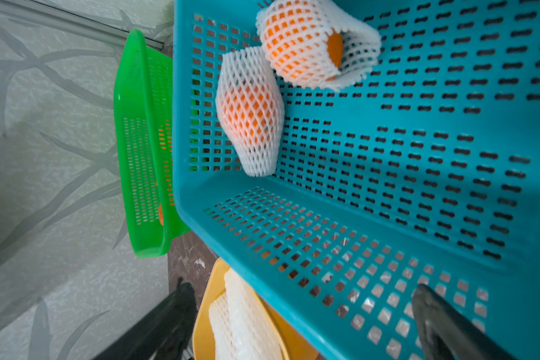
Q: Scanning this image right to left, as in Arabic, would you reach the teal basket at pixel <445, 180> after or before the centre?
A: before
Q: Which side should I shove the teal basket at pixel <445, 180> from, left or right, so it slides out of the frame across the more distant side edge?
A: right
